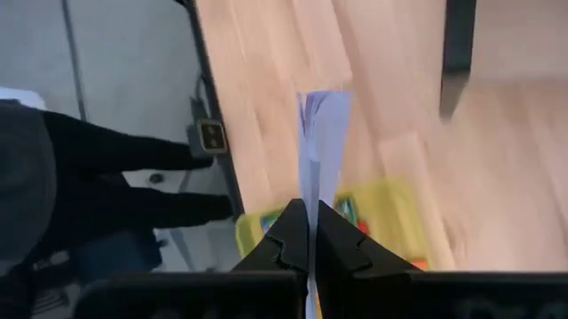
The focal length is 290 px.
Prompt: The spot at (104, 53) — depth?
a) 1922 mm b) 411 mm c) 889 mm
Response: a) 1922 mm

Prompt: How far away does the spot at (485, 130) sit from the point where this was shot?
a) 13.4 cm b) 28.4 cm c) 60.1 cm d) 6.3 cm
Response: b) 28.4 cm

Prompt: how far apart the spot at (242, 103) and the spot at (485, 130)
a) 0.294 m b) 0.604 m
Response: a) 0.294 m

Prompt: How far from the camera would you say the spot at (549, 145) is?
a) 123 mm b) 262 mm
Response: b) 262 mm

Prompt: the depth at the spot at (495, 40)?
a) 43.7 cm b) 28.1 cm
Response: b) 28.1 cm

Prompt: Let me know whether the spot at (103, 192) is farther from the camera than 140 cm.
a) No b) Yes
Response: a) No

